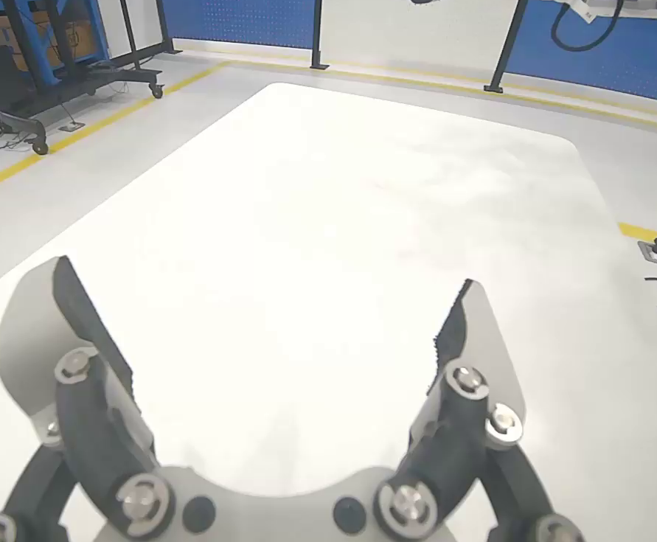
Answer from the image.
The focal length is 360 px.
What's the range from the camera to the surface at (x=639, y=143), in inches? 91.4 inches
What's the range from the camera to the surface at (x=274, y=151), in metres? 0.517 metres
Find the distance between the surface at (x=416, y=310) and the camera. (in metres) 0.326 metres
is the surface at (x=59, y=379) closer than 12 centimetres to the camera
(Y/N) Y
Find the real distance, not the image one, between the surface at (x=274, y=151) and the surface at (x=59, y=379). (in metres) 0.491 metres
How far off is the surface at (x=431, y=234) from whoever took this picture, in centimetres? 41.3 centimetres
